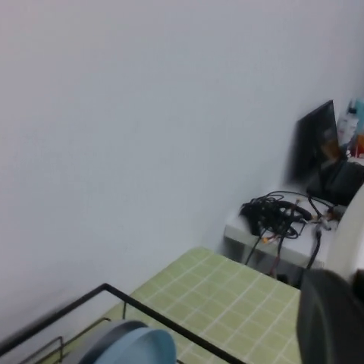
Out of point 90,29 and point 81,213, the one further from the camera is point 81,213.
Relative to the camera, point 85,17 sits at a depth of 0.46 m.
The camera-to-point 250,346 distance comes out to 0.71 m.
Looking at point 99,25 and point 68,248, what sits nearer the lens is point 99,25.
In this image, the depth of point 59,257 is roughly 0.57 m.
